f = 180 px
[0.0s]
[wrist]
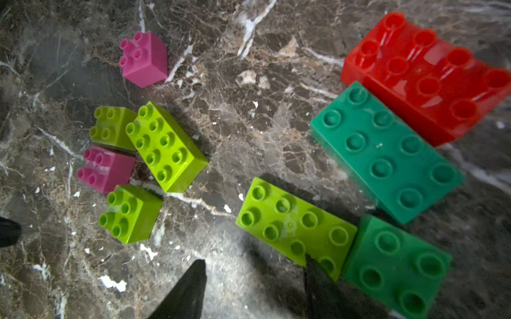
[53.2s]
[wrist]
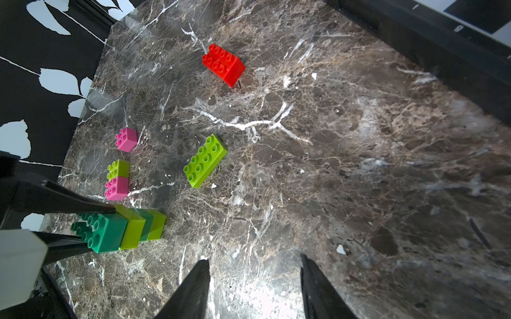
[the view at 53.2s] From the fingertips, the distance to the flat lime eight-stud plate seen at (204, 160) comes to 15.7 centimetres.
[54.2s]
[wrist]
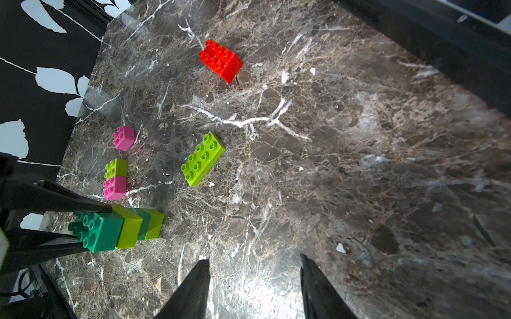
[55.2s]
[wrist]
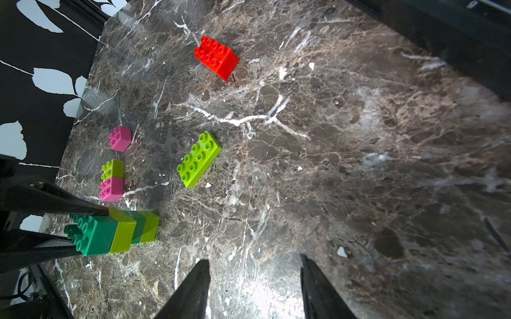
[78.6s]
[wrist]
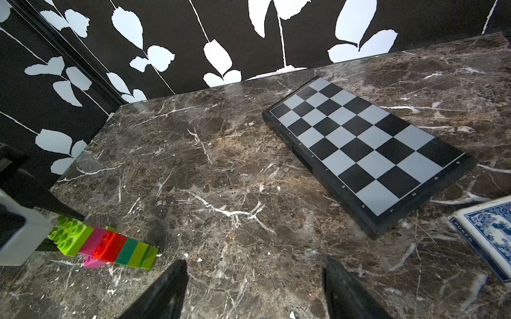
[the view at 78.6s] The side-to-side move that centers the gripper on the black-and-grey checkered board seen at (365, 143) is 16.1 centimetres right.
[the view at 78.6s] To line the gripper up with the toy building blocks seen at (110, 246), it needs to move 18.7 centimetres left.
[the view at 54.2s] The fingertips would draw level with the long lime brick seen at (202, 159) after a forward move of 13.8 centimetres.
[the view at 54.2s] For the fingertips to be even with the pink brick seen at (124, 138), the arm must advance 25.1 centimetres.
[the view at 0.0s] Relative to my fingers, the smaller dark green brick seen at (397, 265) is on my right.
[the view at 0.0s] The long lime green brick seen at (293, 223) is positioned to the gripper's right.
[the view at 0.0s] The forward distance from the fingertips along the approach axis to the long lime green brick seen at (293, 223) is 1.4 centimetres.
